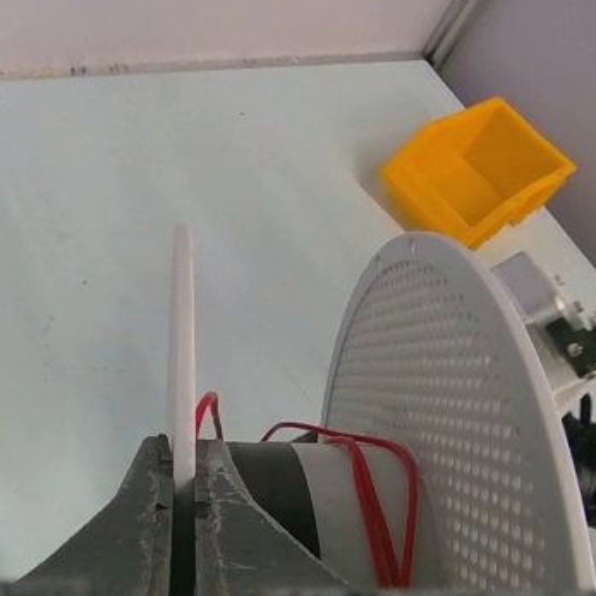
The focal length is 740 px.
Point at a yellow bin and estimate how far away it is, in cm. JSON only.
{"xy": [476, 170], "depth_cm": 85.6}
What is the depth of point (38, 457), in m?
0.517
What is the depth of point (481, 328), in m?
0.153
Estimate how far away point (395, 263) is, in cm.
19.7
